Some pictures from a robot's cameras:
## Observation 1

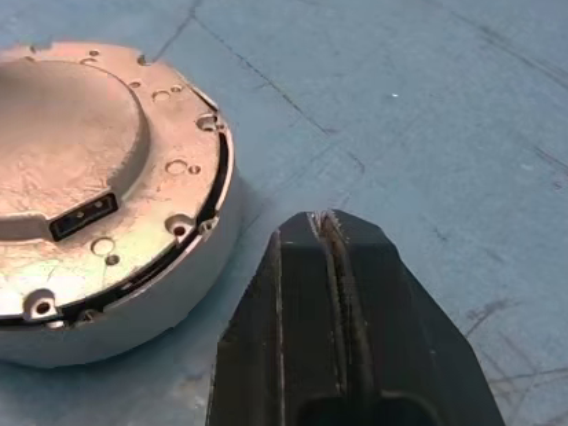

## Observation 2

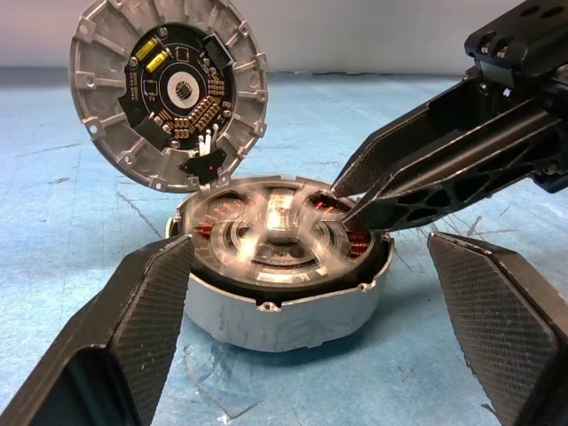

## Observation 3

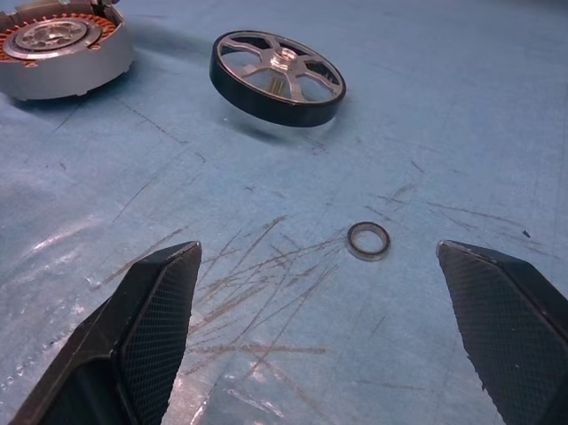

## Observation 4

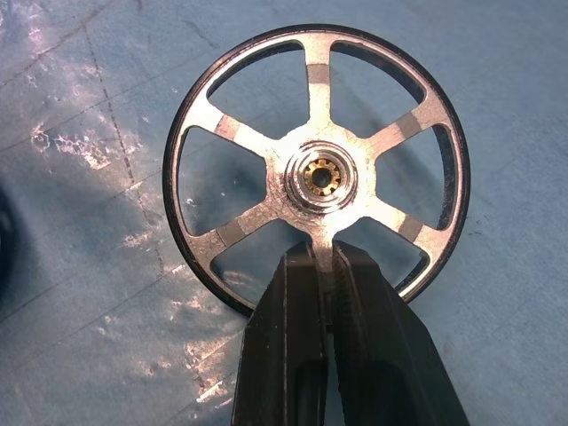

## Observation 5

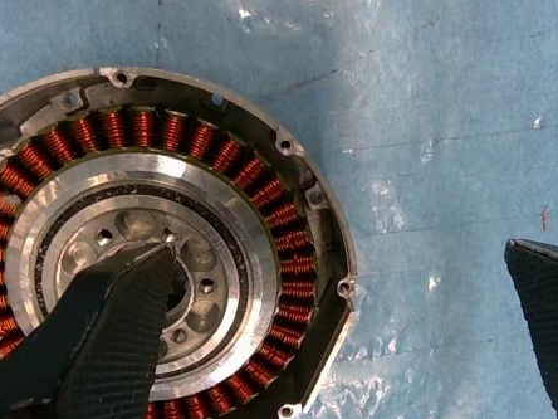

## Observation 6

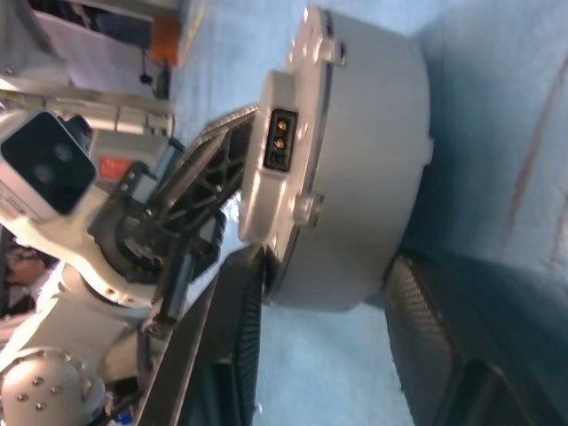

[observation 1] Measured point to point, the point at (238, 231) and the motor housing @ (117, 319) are 5.0 centimeters apart.
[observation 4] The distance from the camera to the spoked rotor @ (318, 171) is 9.3 centimeters.
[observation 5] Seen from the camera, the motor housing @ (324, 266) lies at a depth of 11.9 centimeters.
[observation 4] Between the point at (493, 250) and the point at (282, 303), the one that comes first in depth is the point at (282, 303).
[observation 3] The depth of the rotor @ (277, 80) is 20.7 centimeters.
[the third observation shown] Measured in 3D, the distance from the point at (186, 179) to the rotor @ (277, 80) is 8.0 centimeters.
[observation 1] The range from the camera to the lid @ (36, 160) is 12.8 centimeters.
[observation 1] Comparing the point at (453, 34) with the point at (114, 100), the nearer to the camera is the point at (114, 100).
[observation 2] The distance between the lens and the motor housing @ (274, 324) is 11.9 centimeters.
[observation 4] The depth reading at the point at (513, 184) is 13.7 centimeters.
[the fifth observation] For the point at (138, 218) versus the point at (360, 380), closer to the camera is the point at (138, 218).
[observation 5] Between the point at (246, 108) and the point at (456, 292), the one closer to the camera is the point at (246, 108).
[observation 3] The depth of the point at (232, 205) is 18.0 centimeters.
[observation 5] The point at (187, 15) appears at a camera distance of 12.0 centimeters.
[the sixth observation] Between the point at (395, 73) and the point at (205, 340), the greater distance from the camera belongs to the point at (395, 73).
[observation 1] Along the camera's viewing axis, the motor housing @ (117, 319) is 12.7 centimeters out.
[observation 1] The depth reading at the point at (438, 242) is 17.1 centimeters.
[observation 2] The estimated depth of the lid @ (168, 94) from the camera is 15.5 centimeters.
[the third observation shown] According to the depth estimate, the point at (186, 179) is 19.0 centimeters from the camera.
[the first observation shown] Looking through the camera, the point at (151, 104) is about 15.2 centimeters away.
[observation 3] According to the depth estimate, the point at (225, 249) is 16.3 centimeters from the camera.
